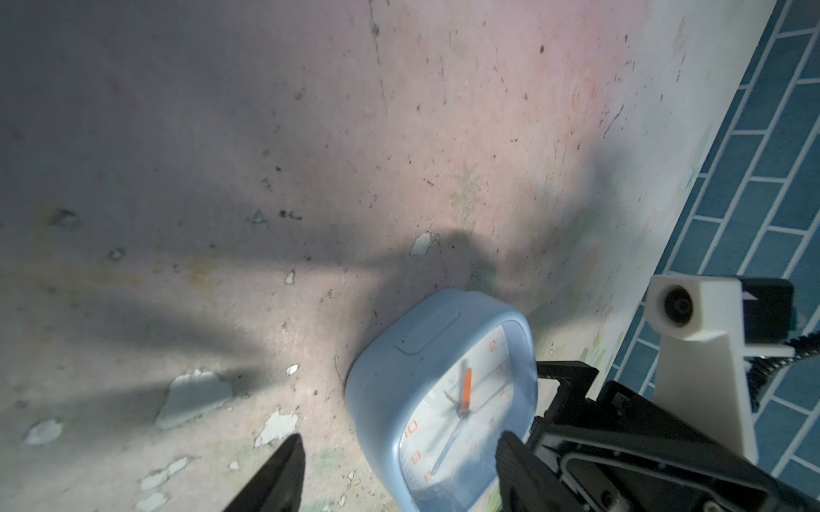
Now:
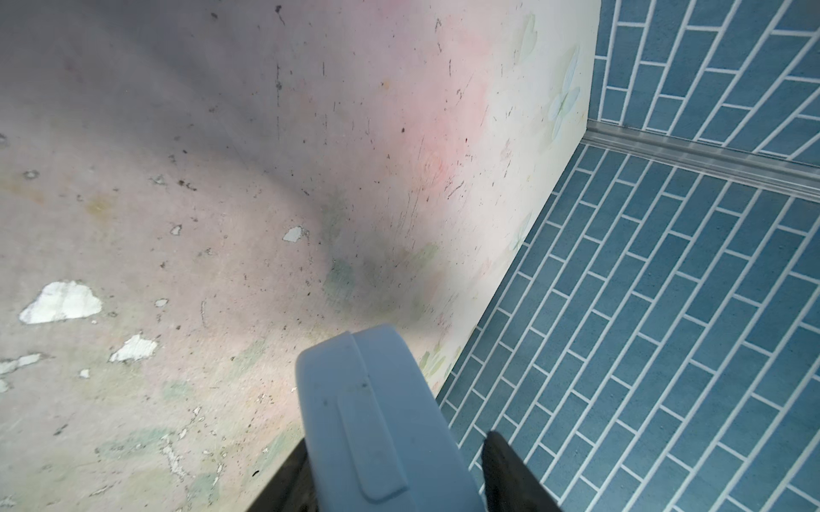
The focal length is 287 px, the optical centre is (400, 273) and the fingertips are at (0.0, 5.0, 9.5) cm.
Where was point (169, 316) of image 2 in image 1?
[303, 382]
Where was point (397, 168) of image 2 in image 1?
[538, 111]
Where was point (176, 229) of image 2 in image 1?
[290, 276]
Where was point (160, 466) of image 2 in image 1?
out of view
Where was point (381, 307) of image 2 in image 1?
[530, 308]
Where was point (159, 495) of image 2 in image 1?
out of view
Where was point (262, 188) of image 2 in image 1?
[377, 192]
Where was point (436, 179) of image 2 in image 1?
[588, 113]
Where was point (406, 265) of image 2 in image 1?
[556, 246]
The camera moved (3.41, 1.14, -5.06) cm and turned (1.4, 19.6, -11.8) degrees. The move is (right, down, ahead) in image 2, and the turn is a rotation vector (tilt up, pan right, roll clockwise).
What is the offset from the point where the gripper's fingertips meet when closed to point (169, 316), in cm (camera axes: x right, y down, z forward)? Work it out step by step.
Same point in image 1: (303, 382)
Lens distortion: small
Corrected for the turn = (303, 382) rotated by (-1.4, -19.6, 11.8) degrees = (144, 377)
Disparity in y = 377 - 316 = 61 px
Pixels from centre = 377 - 273 = 104 px
Depth = (focal length * move down - pixels from centre * move ahead) / disparity = (287 * 1.14 - 104 * (-5.06)) / 61 = (327.18 - (-526.24)) / 61 = 853.42 / 61 = 14.0 cm
Right of the camera ~ -11.3 cm
Down from the camera ~ 1.9 cm
From the fingertips = (right, down, depth) - fingertips = (-11.3, 1.9, 14.0) - (0.0, 5.0, 9.5) = (-11.3, -3.1, 4.5) cm
Would the fingertips close on that exact spot? no
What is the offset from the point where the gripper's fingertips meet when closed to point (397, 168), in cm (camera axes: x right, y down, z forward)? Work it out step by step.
Same point in image 1: (538, 111)
Lens distortion: small
Corrected for the turn = (538, 111) rotated by (-1.4, -19.6, 11.8) degrees = (455, 155)
Disparity in x = 455 - 397 = 58 px
Pixels from centre = 455 - 400 = 55 px
Depth = (focal length * move right - pixels from centre * move ahead) / disparity = (287 * 3.41 - 55 * (-5.06)) / 58 = (978.67 - (-278.3)) / 58 = 1256.97 / 58 = 21.7 cm
Right of the camera ~ -0.2 cm
Down from the camera ~ -7.5 cm
From the fingertips = (right, down, depth) - fingertips = (-0.2, -7.5, 21.7) - (0.0, 5.0, 9.5) = (-0.2, -12.5, 12.2) cm
Would the fingertips close on that exact spot? no
